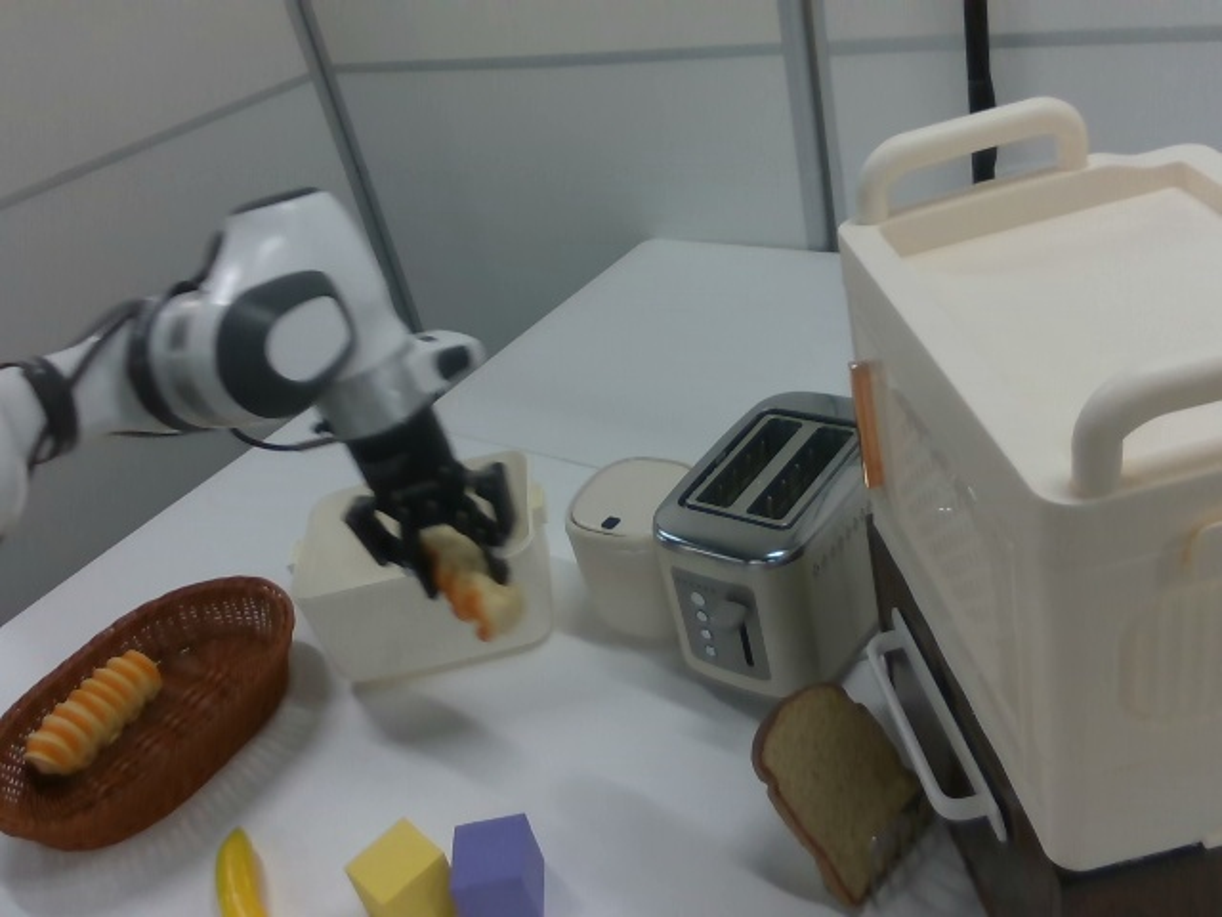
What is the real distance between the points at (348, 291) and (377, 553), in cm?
24.3
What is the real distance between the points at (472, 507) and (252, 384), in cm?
25.0
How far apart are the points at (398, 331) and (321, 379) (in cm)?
9.6
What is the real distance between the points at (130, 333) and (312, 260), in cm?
13.1
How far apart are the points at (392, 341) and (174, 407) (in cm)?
16.1
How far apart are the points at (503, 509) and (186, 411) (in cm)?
25.5
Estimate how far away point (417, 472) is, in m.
0.890
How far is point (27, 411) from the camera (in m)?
0.725
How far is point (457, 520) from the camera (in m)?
0.926
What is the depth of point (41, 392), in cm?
73.7
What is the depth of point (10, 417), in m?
0.610
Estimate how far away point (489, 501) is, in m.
0.918
